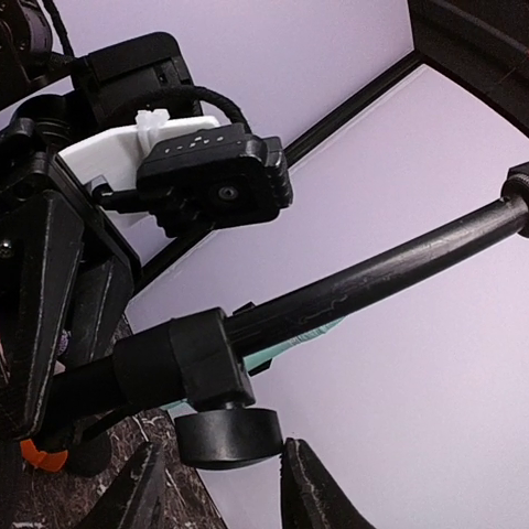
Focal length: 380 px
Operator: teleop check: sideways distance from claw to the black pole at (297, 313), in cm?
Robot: 1.9 centimetres to the right
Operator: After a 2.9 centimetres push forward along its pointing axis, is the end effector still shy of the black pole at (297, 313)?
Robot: no
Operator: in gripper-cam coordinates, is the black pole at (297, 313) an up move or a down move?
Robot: up
